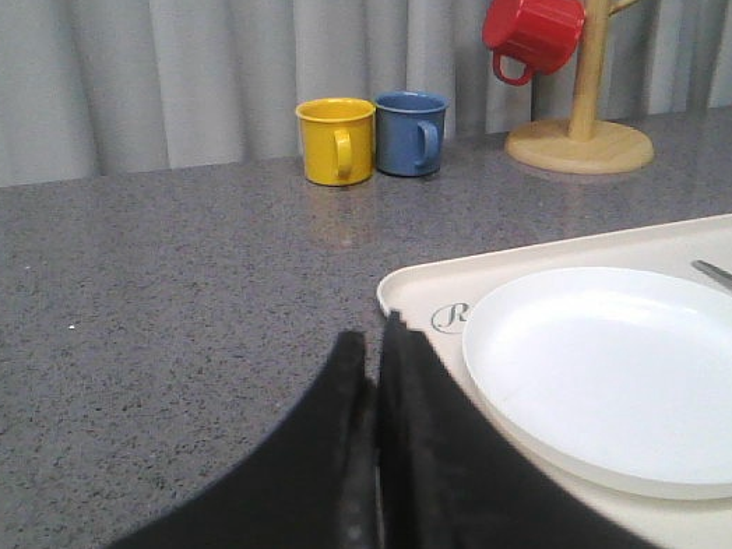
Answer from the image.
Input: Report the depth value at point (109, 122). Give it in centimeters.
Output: approx. 67.1 centimeters
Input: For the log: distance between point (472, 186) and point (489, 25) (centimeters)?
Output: approx. 15.7 centimeters
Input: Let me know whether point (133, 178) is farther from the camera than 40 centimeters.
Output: yes
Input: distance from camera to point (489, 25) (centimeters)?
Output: approx. 64.1 centimeters
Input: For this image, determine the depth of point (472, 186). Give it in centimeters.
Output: approx. 63.5 centimeters
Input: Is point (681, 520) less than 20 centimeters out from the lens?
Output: no
